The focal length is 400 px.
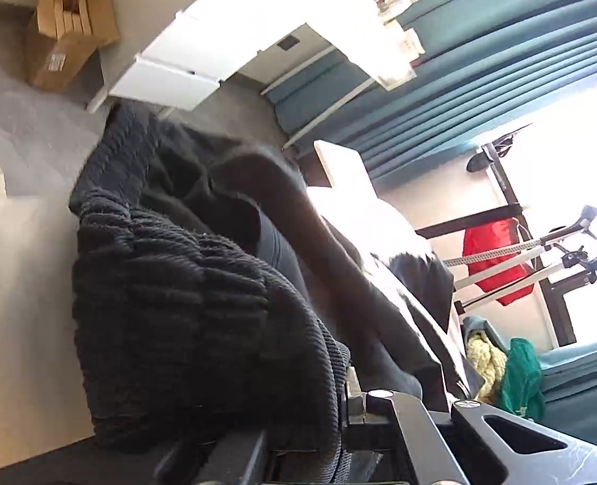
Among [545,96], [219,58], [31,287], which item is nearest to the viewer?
[31,287]

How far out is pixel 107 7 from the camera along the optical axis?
37.62 inches

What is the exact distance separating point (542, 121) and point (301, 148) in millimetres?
1289

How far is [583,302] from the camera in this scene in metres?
1.60

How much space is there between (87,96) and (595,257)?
1.63m

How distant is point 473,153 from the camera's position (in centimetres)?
174.1

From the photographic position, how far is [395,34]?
150.3cm

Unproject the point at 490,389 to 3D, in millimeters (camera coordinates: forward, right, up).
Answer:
(1424, 791, -600)

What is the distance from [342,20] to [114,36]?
27.17 inches

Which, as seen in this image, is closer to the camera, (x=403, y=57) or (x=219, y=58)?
(x=219, y=58)

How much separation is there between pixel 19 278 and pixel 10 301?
15 millimetres

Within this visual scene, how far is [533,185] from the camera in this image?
177.1cm

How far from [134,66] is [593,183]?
2042 millimetres

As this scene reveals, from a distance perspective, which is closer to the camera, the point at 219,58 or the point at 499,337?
the point at 219,58

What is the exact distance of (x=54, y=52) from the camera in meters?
0.82

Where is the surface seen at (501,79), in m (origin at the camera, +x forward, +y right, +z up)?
(1.557, 0.915, 0.782)

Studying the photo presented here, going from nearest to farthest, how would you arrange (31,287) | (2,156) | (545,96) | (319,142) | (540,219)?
(31,287)
(2,156)
(319,142)
(545,96)
(540,219)

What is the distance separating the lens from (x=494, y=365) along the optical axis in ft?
4.76

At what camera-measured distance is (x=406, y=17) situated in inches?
67.89

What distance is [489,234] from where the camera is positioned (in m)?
1.31

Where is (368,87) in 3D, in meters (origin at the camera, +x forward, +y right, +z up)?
(1.813, 0.327, 0.764)

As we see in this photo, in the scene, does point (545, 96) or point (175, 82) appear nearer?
point (175, 82)

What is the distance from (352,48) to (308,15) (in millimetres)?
315
